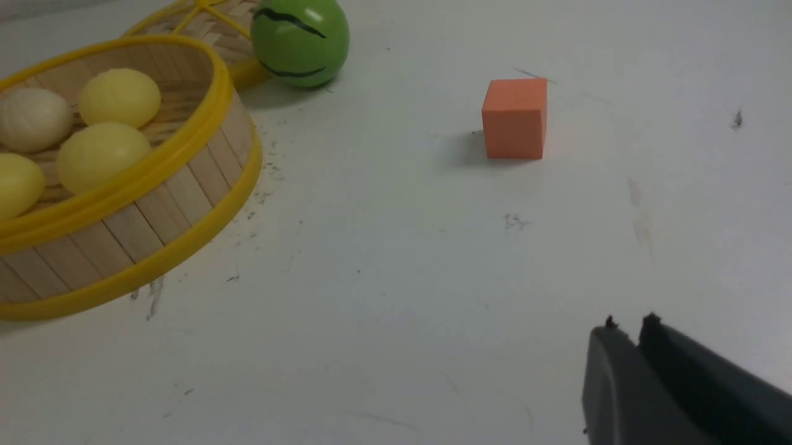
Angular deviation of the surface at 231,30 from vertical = 78 degrees
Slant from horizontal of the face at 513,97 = 1 degree
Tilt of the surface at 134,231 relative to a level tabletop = 87 degrees
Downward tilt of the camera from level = 42 degrees
